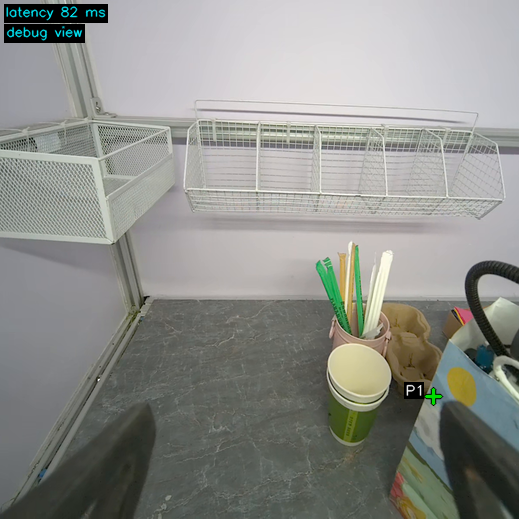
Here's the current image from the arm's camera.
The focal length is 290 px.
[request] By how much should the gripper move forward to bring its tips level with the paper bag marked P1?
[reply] The approach-axis offset between the TCP and the paper bag marked P1 is 5.4 in.
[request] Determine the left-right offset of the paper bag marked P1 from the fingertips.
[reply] The TCP must translate sideways to align with the paper bag marked P1, by 5.7 in to the right.
